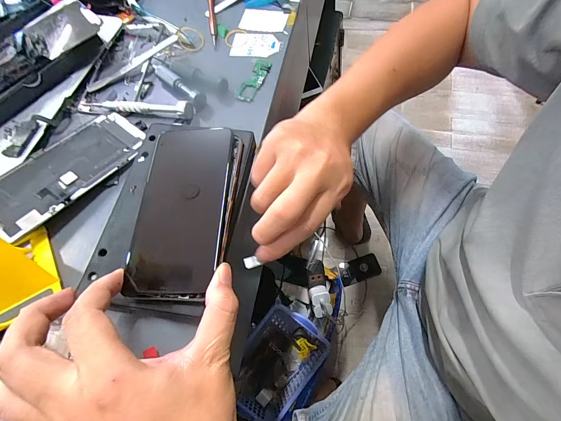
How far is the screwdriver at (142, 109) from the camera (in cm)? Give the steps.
Edge pixels: (78, 110), (193, 110)
True size parallel to the image plane ≈ 12.6 cm
Size in the image = 193 - 78 = 115 px
Focal length ≈ 290 px
Distance from the camera = focal length · true size / size in the image = 290 · 12.6 / 115 = 31.8 cm
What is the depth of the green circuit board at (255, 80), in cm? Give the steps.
Edge pixels: (267, 61), (241, 101)
True size parallel to the image plane ≈ 5.5 cm
Size in the image = √((267 - 241)² + (101 - 61)²) = 48 px
Distance from the camera = focal length · true size / size in the image = 290 · 5.5 / 48 = 33.2 cm
